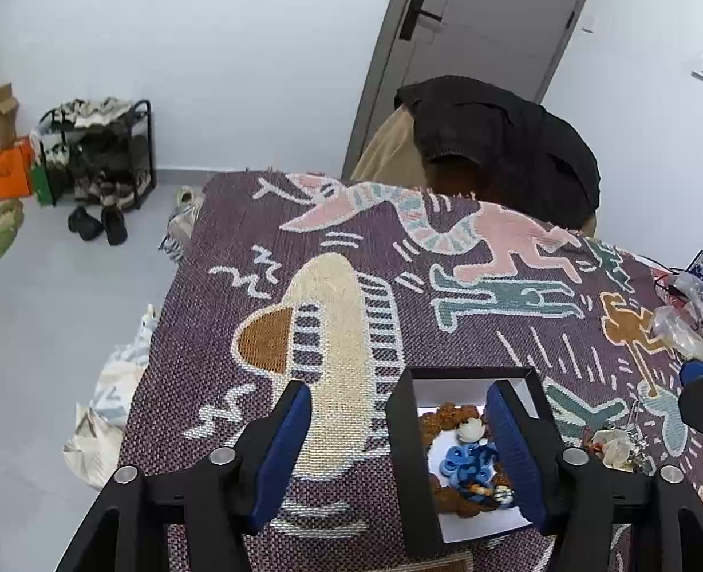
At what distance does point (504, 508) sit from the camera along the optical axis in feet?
0.649

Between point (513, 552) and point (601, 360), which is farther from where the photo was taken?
point (601, 360)

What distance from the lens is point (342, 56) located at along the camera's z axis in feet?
4.322

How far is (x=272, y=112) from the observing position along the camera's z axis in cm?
148.3

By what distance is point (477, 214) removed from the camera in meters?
0.458

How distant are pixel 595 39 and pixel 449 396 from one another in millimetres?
1737

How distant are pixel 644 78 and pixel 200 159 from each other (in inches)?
79.42

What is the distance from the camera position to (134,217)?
1455 millimetres

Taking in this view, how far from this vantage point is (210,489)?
6.5 cm

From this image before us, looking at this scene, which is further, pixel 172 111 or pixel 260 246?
pixel 172 111

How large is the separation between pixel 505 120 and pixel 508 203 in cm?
17.3

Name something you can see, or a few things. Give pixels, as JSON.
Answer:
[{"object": "blue knotted cord ornament", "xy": [469, 463]}, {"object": "brown bead bracelet", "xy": [443, 495]}]

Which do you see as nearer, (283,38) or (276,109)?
(283,38)

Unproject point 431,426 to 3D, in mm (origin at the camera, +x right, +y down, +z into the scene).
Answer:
(54, 98, 228)

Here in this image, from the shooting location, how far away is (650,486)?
52 millimetres

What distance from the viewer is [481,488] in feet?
0.616

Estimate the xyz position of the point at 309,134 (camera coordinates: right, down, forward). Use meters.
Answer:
(-0.215, -0.724, 1.589)

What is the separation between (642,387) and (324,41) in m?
1.598
